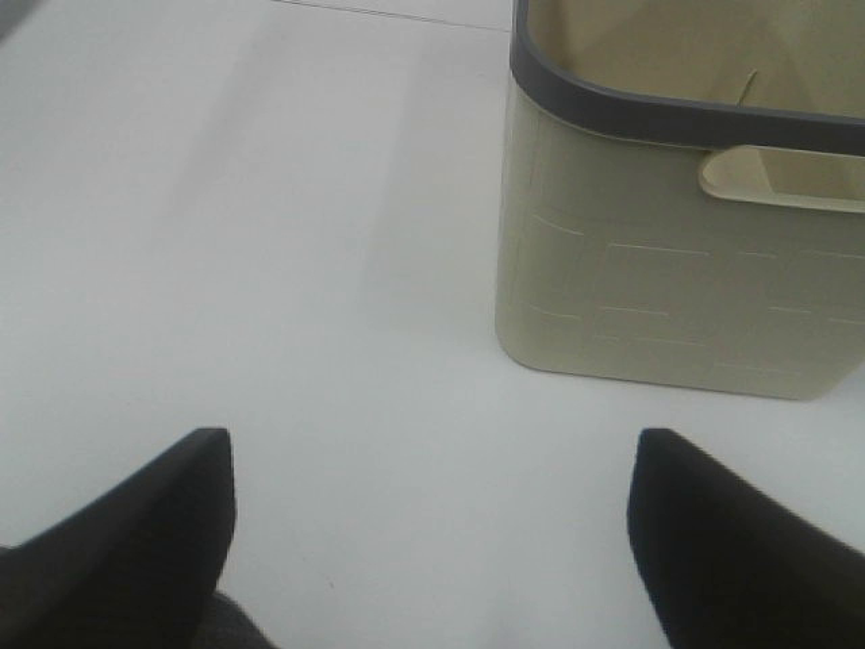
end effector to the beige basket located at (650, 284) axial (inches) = 8.6
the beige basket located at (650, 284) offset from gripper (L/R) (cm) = right 11.4
